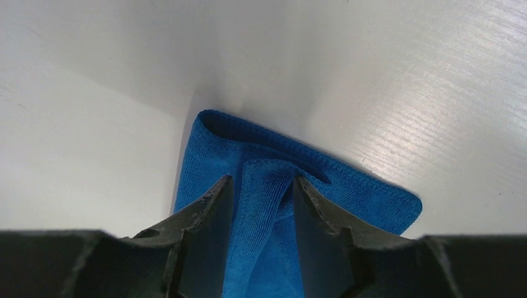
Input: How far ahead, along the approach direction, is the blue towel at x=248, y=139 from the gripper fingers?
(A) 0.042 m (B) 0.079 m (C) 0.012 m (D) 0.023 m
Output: D
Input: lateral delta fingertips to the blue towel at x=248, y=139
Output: Left 0.008 m
